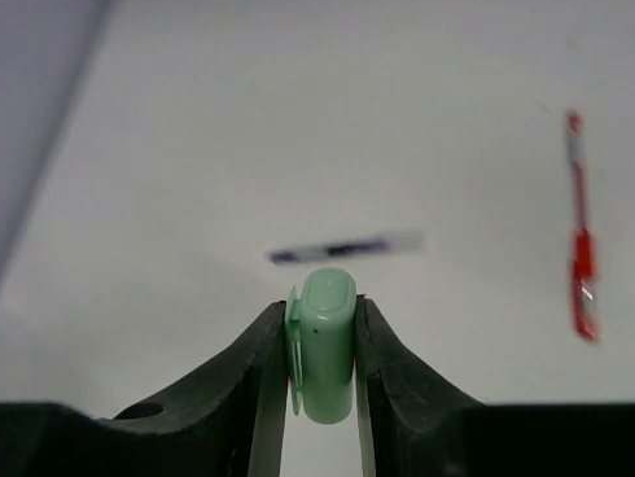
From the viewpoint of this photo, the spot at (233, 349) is 0.10 meters away.
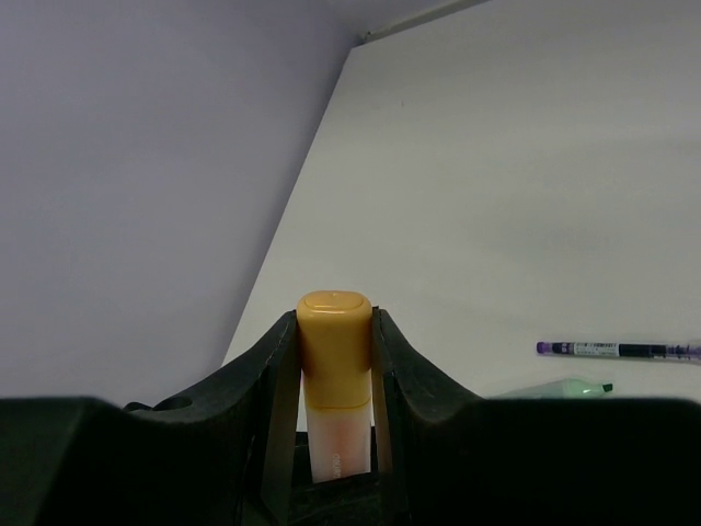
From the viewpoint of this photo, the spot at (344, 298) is 0.14 meters away.
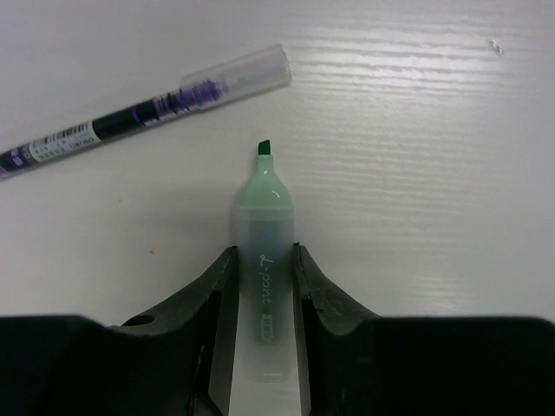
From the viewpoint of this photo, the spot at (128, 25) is 0.14 meters away.
